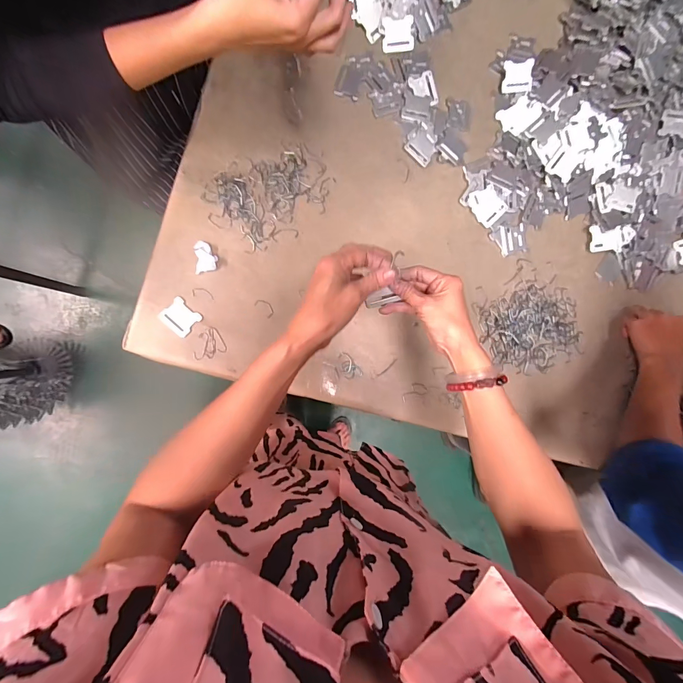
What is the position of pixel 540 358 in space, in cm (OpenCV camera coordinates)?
(34.7, 3.0, 61.7)

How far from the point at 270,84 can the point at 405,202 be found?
28.6 centimetres

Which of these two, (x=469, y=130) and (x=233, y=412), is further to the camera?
(x=469, y=130)

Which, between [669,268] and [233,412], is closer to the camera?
[233,412]

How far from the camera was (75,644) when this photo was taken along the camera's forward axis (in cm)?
17.1

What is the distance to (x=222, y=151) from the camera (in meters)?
0.568

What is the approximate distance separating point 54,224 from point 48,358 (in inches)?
20.74

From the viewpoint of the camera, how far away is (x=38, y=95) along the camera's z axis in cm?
34.4

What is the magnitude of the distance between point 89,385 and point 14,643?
1.332 metres

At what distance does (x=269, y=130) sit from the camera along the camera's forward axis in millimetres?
575

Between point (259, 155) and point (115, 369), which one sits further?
point (115, 369)

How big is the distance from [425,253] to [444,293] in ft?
0.735

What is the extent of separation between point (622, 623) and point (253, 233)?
1.921 feet

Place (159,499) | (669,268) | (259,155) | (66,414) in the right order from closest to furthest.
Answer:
(159,499), (259,155), (669,268), (66,414)

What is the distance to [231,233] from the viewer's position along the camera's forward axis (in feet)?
1.847

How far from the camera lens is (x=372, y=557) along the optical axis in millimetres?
273

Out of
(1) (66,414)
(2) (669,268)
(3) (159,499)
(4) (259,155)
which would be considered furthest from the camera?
(1) (66,414)

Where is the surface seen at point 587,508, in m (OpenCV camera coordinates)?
(0.409, 0.278, 0.592)

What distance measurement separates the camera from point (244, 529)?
0.258 metres

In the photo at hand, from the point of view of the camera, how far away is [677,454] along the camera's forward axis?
391 millimetres

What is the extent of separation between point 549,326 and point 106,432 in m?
1.459

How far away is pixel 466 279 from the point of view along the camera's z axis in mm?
610

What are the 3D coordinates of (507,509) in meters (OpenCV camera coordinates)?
(0.171, 0.172, 0.365)
